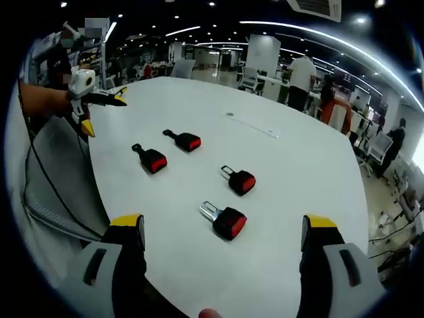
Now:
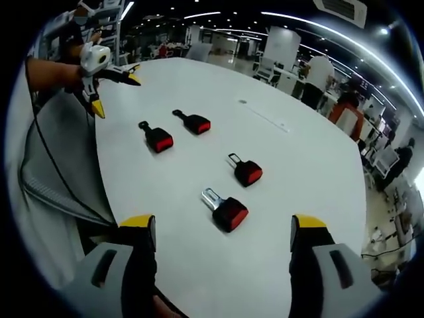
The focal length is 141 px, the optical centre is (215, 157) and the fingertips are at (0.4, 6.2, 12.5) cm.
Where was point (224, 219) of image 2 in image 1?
[224, 229]
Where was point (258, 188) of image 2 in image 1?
[254, 195]
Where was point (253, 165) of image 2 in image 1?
[245, 174]
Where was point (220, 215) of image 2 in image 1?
[220, 225]
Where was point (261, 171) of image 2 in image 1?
[254, 179]
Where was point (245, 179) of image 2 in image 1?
[240, 189]
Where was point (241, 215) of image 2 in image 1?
[240, 223]
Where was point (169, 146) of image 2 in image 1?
[163, 165]
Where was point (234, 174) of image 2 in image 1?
[229, 185]
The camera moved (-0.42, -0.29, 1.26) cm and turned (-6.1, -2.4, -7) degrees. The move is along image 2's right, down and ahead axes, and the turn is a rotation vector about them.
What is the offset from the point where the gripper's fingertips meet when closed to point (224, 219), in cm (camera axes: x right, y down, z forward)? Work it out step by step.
Same point in image 1: (224, 229)
Lens distortion: small
Without the rotation = (224, 229) rotated by (6.1, 2.4, 7) degrees = (222, 212)
Disparity in y = 212 − 219 = -7 px, too small to triangulate
Estimated depth ≈ 22.6 cm
Right of the camera ≈ 1.5 cm
Down from the camera ≈ 10.8 cm
From the fingertips = (right, down, depth) − fingertips = (1.5, 10.8, 22.6) − (0.4, 6.2, 12.5) = (1.1, 4.6, 10.1) cm
Is that point where the fingertips would close? no
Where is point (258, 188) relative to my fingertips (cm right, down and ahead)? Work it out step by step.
Same point in image 1: (254, 195)
Lens distortion: small
Without the rotation = (254, 195) rotated by (6.1, 2.4, 7) degrees = (255, 184)
Disparity in y = 184 − 188 = -4 px, too small to triangulate
Estimated depth ≈ 31.6 cm
Right of the camera ≈ 10.2 cm
Down from the camera ≈ 7.3 cm
From the fingertips = (right, down, depth) − fingertips = (10.2, 7.3, 31.6) − (0.4, 6.2, 12.5) = (9.8, 1.1, 19.1) cm
Is that point where the fingertips would close? no
